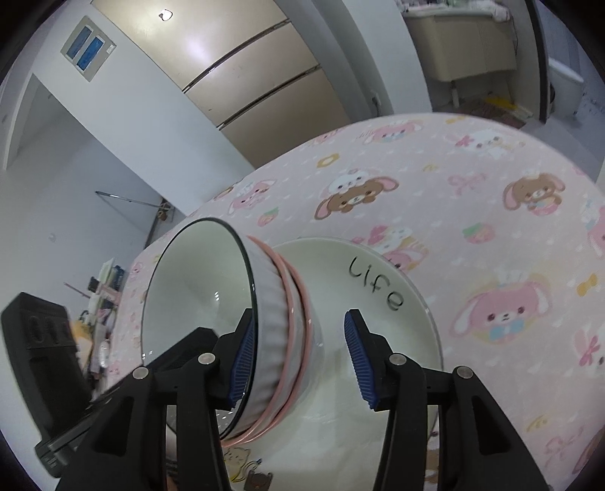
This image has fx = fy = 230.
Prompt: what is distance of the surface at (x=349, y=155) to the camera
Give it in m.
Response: approximately 0.296 m

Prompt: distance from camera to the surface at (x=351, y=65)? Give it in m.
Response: approximately 1.051 m

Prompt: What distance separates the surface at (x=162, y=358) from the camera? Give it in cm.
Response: approximately 9.8 cm

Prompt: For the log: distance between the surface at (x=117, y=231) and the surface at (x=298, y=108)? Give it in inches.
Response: approximately 106.6 in

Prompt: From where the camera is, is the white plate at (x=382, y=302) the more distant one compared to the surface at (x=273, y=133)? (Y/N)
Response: N

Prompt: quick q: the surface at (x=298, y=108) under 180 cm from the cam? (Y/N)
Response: Y

